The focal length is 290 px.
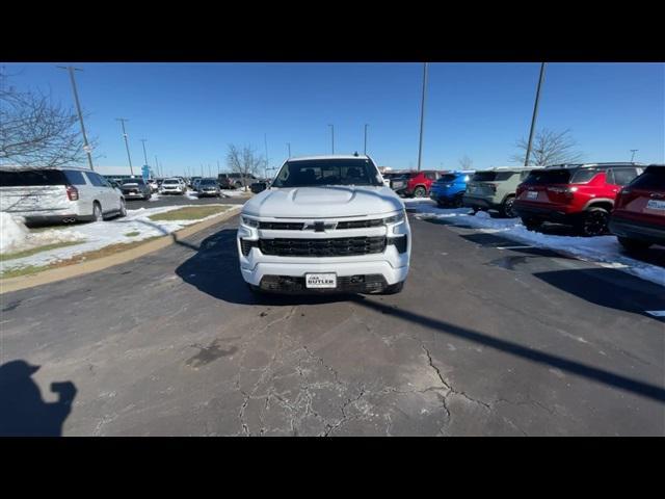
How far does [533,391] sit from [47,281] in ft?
22.1

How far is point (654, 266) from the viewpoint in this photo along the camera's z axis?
4828 mm

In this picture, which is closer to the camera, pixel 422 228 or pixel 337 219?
pixel 337 219

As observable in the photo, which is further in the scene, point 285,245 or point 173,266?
point 173,266

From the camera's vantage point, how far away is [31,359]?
8.84 feet

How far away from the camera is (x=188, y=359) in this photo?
2625mm

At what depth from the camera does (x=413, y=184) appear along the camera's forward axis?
789 inches

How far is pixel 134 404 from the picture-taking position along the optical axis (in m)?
2.08

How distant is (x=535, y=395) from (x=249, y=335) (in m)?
2.49

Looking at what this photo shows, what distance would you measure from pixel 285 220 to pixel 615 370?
3.09 meters

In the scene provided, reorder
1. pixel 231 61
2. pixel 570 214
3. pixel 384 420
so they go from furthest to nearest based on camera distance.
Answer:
1. pixel 570 214
2. pixel 231 61
3. pixel 384 420

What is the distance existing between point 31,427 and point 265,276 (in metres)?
1.88

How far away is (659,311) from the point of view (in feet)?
11.0

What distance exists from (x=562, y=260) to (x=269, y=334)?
5.53 meters

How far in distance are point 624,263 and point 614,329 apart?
308cm

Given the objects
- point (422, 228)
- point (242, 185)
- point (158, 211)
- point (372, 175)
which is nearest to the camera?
point (372, 175)

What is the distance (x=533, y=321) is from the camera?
10.4 ft

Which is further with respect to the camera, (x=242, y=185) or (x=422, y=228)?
(x=242, y=185)

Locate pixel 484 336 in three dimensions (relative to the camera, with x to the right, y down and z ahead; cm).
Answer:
(152, 87, 288)

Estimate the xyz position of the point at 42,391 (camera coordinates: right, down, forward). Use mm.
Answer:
(-2279, 1113, 2266)

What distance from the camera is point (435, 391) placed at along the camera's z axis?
2.15 meters

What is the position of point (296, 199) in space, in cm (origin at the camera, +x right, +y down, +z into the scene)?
(-40, -57, 324)

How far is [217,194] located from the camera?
25172 mm
